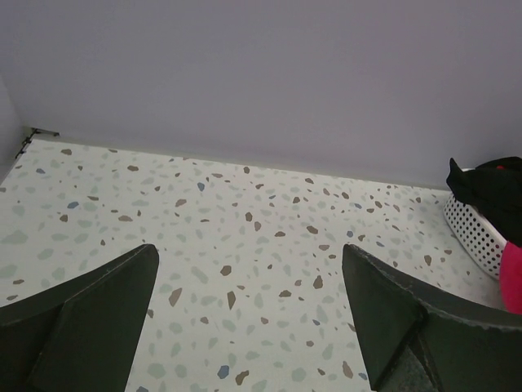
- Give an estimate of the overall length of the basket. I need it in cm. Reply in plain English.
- Physically, the basket is about 15.2 centimetres in length.
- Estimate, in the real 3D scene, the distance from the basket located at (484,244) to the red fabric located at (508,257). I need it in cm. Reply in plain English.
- The estimated distance from the red fabric located at (508,257) to the basket located at (484,244) is 4.8 centimetres.
